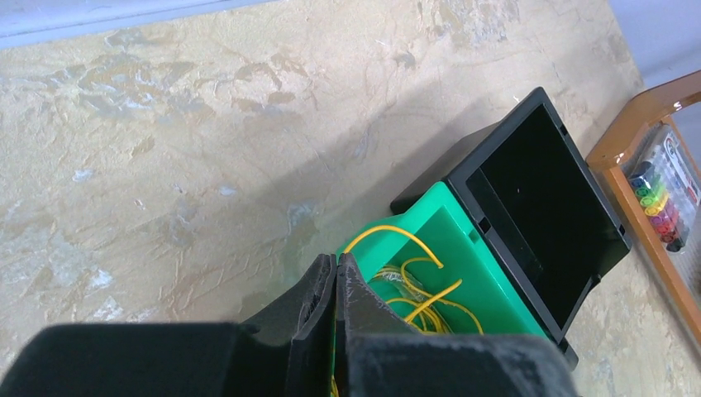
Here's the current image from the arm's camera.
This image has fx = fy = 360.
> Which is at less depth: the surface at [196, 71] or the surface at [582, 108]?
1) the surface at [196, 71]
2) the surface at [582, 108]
1) the surface at [196, 71]
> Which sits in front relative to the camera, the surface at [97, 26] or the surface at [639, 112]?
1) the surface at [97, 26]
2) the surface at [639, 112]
1) the surface at [97, 26]
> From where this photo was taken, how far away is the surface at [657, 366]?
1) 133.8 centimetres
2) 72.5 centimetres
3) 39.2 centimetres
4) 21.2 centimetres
3) 39.2 centimetres
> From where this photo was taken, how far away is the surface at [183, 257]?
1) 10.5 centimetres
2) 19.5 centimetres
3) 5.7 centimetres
2) 19.5 centimetres
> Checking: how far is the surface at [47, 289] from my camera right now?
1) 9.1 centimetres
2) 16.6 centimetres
2) 16.6 centimetres
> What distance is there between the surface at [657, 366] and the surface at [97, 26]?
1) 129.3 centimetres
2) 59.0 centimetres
2) 59.0 centimetres
